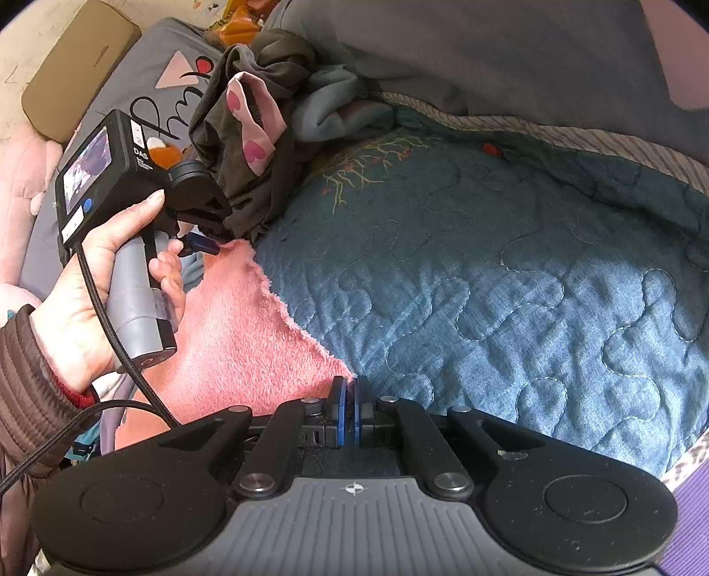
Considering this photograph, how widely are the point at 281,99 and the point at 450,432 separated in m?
0.291

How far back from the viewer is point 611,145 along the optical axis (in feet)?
0.336

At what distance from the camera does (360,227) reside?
0.726 ft

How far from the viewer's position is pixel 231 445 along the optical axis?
71 millimetres

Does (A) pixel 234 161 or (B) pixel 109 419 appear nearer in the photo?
(A) pixel 234 161

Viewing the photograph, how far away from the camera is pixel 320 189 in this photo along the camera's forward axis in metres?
0.289

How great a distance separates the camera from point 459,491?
5.2cm

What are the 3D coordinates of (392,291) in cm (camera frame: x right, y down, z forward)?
(2.0, -0.9, 17.6)

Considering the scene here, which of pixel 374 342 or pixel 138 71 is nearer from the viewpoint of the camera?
pixel 374 342

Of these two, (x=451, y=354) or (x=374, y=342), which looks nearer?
(x=451, y=354)

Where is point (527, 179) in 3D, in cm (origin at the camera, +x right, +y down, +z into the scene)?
(10.1, -7.5, 16.1)

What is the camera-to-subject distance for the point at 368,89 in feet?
0.920

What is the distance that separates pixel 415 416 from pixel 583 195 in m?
0.146

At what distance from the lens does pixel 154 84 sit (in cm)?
52.3

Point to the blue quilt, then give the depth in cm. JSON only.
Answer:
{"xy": [510, 275], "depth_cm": 13.7}

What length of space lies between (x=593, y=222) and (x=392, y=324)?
116 mm

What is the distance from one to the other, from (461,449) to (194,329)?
0.320m

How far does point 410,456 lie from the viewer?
6.9 centimetres
